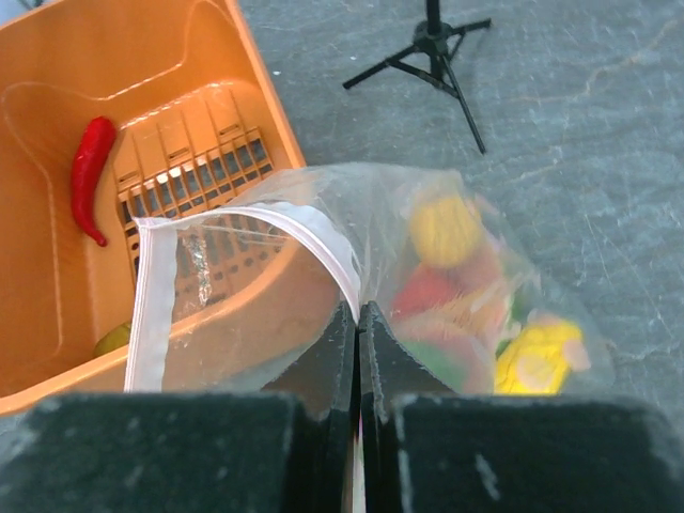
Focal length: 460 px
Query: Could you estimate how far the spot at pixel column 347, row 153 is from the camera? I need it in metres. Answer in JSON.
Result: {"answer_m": 0.505}
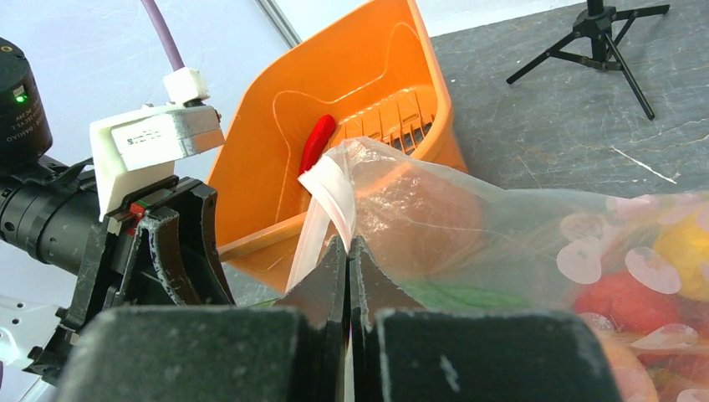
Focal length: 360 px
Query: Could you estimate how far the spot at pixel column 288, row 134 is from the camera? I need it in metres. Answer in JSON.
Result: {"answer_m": 0.585}
